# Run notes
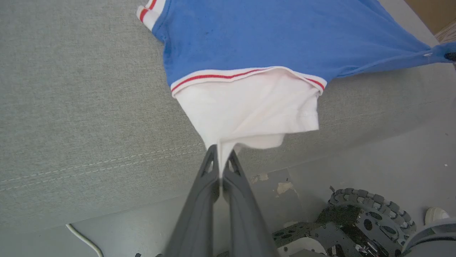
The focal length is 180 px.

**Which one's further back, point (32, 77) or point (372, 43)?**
point (372, 43)

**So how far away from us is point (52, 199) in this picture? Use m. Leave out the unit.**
0.162

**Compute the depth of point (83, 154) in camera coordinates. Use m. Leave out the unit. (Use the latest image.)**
0.167

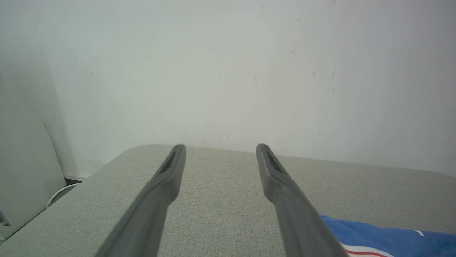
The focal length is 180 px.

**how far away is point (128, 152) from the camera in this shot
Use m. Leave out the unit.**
0.544

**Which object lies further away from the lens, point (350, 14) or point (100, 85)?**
point (100, 85)

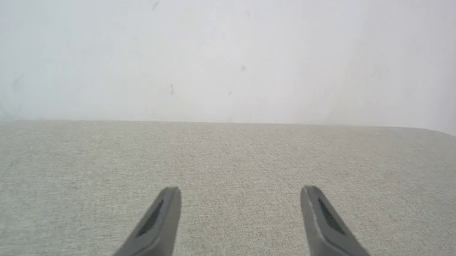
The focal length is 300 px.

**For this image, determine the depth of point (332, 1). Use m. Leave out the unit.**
0.523

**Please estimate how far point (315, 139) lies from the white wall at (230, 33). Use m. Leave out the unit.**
0.250

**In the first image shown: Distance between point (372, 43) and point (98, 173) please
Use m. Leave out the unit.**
0.388

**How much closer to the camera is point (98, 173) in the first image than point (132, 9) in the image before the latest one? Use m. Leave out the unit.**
0.413

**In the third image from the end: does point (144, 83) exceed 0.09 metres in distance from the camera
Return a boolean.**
True

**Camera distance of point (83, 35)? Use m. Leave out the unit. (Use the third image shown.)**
0.457

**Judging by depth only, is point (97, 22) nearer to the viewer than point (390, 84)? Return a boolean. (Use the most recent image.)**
True

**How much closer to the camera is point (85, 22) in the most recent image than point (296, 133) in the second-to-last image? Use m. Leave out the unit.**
0.232

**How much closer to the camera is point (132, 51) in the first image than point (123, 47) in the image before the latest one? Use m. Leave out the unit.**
0.444

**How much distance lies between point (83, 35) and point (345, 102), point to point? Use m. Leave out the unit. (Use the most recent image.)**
0.510

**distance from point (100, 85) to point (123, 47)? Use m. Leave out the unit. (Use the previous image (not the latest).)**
0.187

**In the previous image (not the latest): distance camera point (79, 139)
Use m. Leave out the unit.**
0.801

